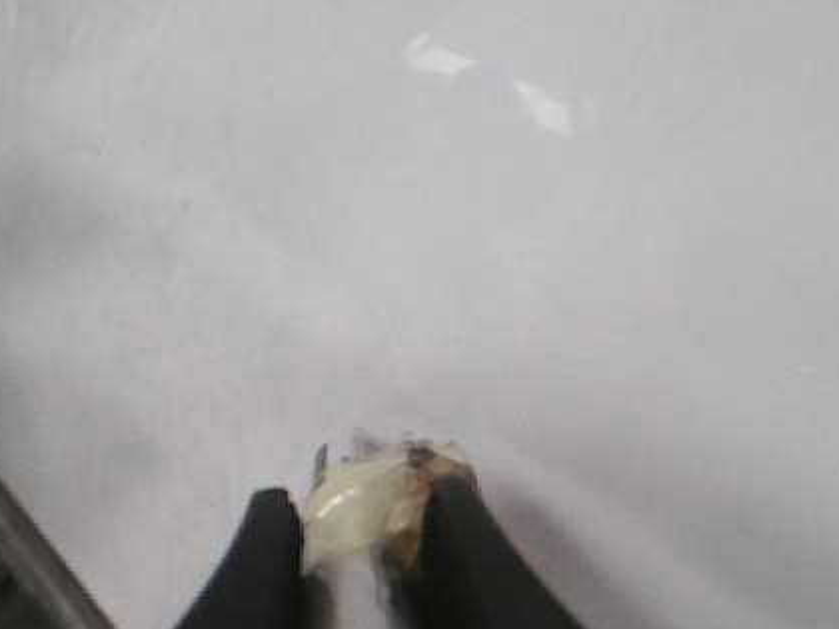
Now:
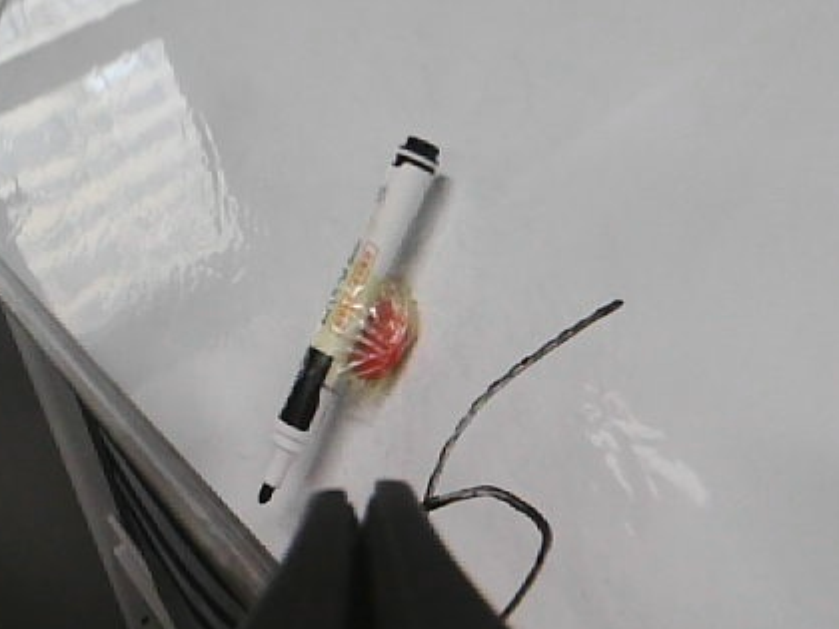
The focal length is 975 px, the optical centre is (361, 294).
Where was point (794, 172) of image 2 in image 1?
[693, 216]
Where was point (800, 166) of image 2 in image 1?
[701, 209]
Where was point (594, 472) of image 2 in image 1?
hidden
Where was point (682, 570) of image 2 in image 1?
out of view
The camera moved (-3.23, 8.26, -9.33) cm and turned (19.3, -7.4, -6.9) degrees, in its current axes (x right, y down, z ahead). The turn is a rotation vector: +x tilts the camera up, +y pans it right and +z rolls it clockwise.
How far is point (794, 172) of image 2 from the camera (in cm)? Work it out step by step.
Match in image 1: (693, 216)
Lens distortion: small
With the camera's turn undone = (693, 216) rotated by (-19.3, 7.4, 6.9) degrees = (845, 609)
Parallax in y = 609 - 172 = 437 px
Pixels from centre = 609 - 294 = 315 px
Depth = (focal length * move down - pixels from centre * move ahead) / parallax = (975 * 8.26 - 315 * (-9.33)) / 437 = (8053.5 - (-2938.95)) / 437 = 10992.45 / 437 = 25.2 cm
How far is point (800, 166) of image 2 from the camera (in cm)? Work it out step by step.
Match in image 1: (701, 209)
Lens distortion: small
With the camera's turn undone = (701, 209) rotated by (-19.3, 7.4, 6.9) degrees = (854, 602)
Parallax in y = 602 - 166 = 436 px
Pixels from centre = 602 - 294 = 308 px
Depth = (focal length * move down - pixels from centre * move ahead) / parallax = (975 * 8.26 - 308 * (-9.33)) / 436 = (8053.5 - (-2873.64)) / 436 = 10927.14 / 436 = 25.1 cm
